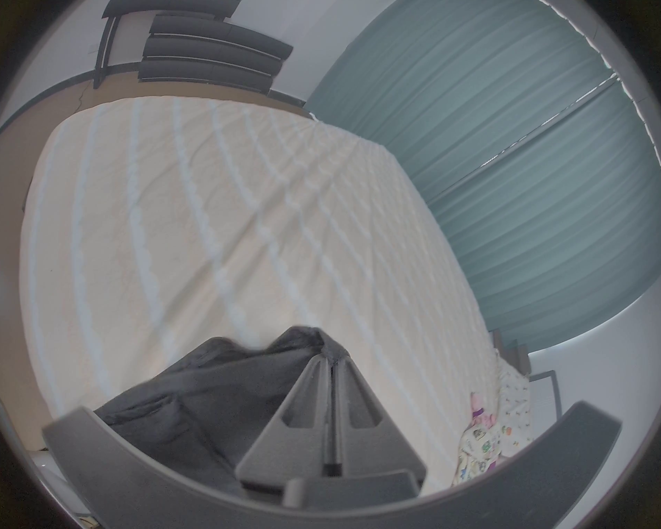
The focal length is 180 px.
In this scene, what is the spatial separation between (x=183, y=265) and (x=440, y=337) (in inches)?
23.23

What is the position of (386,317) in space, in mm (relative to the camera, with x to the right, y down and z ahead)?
(107, 101, 330)

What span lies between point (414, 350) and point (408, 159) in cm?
144.7

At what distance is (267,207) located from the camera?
0.853 feet

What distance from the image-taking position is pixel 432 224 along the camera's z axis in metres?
0.884

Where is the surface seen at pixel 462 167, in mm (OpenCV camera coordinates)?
(959, -703, 1030)

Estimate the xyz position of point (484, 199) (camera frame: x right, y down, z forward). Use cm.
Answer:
(110.8, -46.7, 100.8)

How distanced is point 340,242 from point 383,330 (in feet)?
0.590

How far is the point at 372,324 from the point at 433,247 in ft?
1.947

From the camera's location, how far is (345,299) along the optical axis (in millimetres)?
283

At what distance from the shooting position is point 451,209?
1187 mm

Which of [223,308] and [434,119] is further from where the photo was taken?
[434,119]

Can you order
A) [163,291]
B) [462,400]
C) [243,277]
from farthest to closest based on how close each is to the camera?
1. [462,400]
2. [243,277]
3. [163,291]

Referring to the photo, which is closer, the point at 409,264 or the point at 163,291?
the point at 163,291

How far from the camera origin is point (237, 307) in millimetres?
182

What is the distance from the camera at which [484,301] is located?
121.9cm

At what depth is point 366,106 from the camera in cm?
127.2

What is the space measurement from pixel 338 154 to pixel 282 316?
50.6cm

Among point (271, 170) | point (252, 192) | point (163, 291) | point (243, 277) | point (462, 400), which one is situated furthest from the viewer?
point (462, 400)

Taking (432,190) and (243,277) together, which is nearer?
(243,277)

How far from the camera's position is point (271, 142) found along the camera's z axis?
340mm

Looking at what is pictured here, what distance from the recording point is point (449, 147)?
1.033m

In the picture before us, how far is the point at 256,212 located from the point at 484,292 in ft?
5.602
